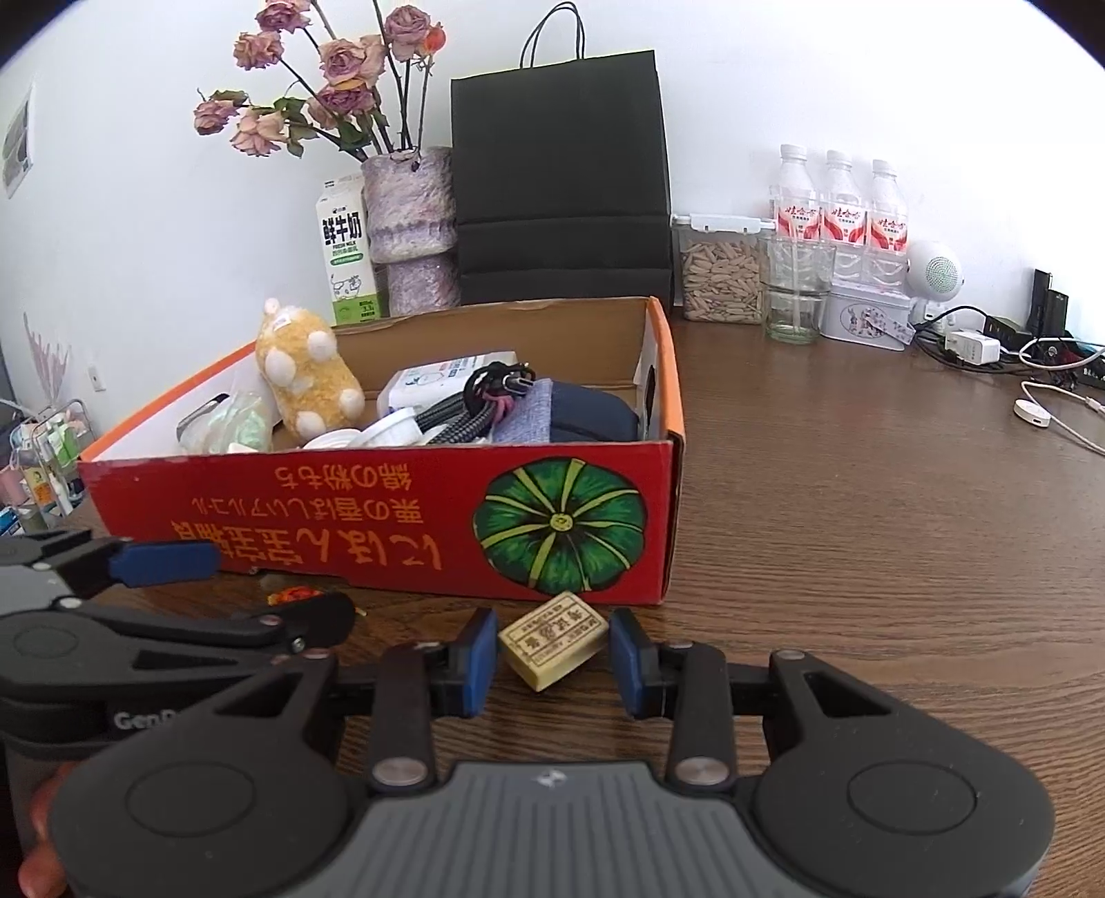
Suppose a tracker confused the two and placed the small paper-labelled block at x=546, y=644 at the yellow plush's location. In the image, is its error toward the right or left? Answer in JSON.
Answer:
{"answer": "left"}
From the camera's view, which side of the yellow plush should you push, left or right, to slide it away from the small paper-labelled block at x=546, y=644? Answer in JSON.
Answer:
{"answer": "right"}
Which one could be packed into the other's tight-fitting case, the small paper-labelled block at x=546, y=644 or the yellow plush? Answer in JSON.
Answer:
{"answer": "the small paper-labelled block"}
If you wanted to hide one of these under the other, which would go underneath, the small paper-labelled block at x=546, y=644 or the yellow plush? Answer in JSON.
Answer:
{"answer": "the small paper-labelled block"}
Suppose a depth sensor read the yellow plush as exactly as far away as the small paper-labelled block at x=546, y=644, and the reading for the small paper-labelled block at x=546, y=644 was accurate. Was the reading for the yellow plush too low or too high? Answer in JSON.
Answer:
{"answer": "too low"}
